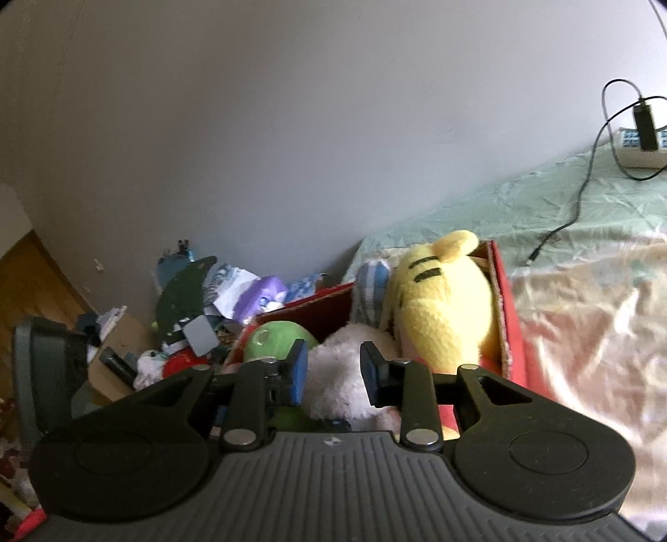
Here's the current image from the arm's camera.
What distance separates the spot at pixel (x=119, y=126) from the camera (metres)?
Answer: It's 0.590 metres away.
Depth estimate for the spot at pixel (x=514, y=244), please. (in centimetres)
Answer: Approximately 38.5 centimetres.
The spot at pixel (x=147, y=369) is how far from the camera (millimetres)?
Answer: Close to 573 millimetres.
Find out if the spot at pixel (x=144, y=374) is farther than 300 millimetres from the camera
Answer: yes
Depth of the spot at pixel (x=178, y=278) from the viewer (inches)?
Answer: Maybe 23.5 inches.
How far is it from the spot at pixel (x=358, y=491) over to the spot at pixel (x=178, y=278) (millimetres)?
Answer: Roughly 657 millimetres.
